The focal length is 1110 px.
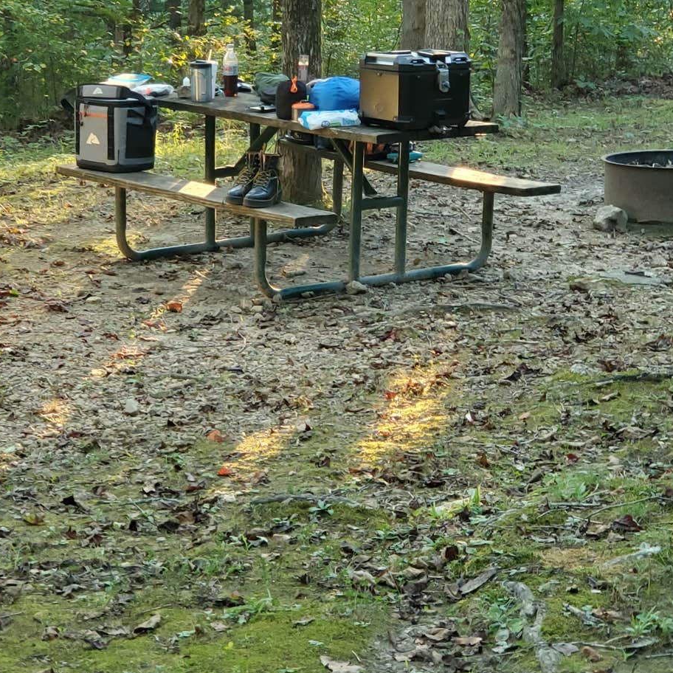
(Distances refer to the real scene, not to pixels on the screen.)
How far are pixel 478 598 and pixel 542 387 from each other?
2117 millimetres

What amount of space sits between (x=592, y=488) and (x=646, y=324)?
8.06ft

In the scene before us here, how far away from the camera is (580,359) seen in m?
5.88

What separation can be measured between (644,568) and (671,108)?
556 inches

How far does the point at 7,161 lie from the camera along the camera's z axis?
38.7 ft

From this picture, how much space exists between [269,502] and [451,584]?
0.93m

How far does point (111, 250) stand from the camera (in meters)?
8.18

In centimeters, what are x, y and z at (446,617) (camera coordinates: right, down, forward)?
(34, 87, 346)

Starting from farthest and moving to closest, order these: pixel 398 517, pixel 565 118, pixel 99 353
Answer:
pixel 565 118
pixel 99 353
pixel 398 517

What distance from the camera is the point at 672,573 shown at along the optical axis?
11.5 ft

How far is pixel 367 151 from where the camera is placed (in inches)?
311

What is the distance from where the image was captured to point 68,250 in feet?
26.7

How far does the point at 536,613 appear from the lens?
338 centimetres

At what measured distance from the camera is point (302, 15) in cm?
861

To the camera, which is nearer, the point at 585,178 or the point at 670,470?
the point at 670,470

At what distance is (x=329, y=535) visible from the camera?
408cm

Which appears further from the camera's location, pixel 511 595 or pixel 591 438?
pixel 591 438

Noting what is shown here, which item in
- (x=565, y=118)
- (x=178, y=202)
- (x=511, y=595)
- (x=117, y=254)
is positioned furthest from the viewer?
(x=565, y=118)

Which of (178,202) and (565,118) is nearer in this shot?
(178,202)

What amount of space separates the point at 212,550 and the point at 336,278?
3722 millimetres

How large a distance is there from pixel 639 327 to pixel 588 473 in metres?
2.21

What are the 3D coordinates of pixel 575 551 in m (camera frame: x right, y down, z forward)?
(0.80, 0.72, 3.78)

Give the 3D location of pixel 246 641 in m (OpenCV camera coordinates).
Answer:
(-0.27, 0.91, 3.33)
